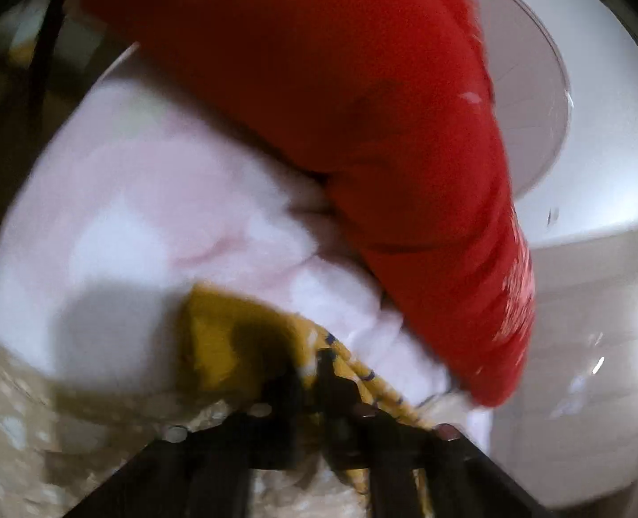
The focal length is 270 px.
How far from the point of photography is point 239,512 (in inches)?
1.33

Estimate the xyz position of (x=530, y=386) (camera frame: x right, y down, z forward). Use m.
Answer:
(1.619, 0.906, 1.427)

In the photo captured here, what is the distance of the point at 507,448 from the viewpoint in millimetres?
1323

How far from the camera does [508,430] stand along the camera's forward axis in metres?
1.387

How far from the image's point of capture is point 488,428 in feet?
3.051

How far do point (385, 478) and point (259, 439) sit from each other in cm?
3.4

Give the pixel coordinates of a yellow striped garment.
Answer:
(231, 333)

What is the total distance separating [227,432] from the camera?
0.057 metres

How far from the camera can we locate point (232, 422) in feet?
0.203

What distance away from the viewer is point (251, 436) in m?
0.058

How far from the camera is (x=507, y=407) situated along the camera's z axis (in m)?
1.485

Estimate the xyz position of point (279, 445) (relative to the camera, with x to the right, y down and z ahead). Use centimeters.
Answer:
(-1.0, 4.9, 5.9)
